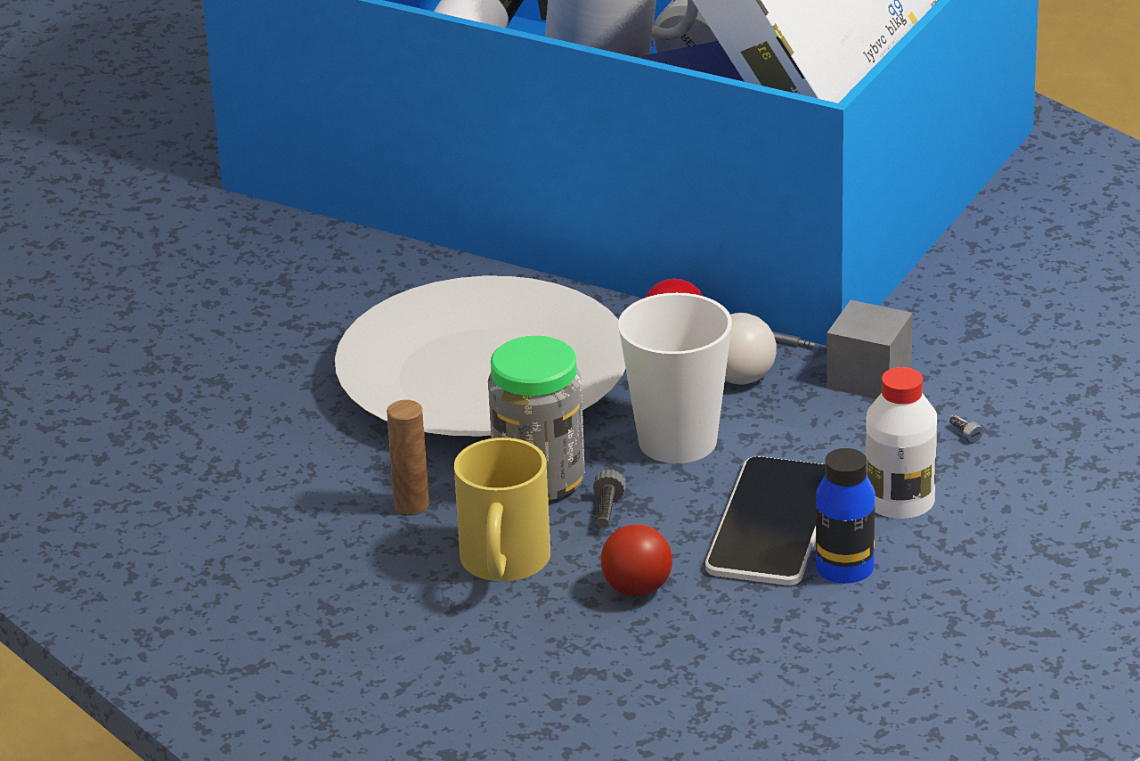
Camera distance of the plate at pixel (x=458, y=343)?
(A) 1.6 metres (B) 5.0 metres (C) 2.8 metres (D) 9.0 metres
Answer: (C)
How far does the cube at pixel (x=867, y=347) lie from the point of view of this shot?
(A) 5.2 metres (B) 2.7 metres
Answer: (B)
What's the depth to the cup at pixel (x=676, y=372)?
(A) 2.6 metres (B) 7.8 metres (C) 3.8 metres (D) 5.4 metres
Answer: (A)
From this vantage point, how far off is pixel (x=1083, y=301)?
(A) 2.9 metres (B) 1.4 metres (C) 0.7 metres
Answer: (A)
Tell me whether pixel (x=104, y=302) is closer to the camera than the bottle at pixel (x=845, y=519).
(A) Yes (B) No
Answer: (B)
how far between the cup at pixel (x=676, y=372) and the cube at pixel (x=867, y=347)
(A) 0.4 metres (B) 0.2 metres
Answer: (B)
